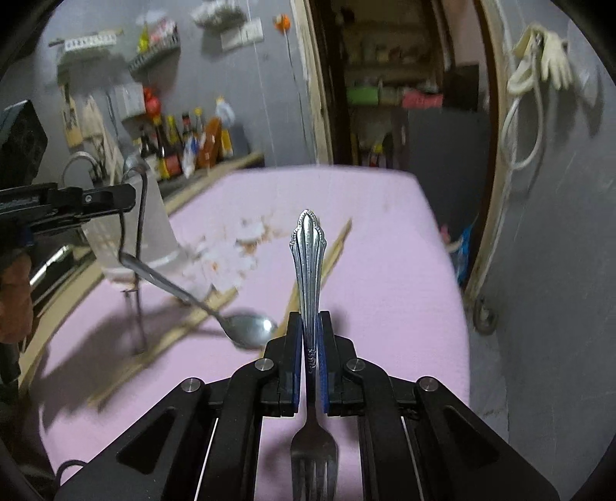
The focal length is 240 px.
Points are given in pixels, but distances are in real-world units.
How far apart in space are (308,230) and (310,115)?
0.761 meters

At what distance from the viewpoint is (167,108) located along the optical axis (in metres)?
0.774

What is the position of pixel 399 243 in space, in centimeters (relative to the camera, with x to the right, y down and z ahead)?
(10.1, -1.5, 24.3)

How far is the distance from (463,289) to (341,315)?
116.9cm

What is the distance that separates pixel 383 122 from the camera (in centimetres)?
165.5

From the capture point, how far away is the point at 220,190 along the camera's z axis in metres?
0.499

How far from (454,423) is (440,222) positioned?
131.5 centimetres

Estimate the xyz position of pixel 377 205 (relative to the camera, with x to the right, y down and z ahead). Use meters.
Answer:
(0.104, -0.074, 0.326)

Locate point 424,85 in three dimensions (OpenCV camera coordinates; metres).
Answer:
(0.941, -1.355, 1.323)

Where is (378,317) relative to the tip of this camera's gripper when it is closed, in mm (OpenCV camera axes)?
(54, 9, 42)

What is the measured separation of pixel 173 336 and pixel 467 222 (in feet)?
4.530

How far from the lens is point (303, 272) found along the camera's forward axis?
11.5cm

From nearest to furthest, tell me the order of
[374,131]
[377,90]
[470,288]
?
[470,288] → [377,90] → [374,131]

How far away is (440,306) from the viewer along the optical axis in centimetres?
16.5

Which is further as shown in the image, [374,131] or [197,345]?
[374,131]

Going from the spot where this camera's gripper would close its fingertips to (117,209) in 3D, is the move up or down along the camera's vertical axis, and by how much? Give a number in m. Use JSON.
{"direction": "up", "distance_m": 0.071}

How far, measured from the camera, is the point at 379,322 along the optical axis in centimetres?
16.7

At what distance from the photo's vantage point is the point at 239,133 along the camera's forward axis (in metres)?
0.734

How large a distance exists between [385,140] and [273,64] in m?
1.173

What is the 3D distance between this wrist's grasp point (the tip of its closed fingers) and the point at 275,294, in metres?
0.089

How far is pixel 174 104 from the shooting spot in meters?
0.756

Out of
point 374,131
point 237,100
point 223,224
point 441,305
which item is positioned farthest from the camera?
point 374,131

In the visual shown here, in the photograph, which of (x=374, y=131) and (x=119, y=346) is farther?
(x=374, y=131)

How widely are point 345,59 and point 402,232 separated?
193.8 centimetres

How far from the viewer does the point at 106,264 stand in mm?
261

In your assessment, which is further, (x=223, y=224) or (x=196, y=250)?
(x=223, y=224)

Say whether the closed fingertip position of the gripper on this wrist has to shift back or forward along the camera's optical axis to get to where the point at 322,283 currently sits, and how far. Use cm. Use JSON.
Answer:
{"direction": "forward", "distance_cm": 8.5}
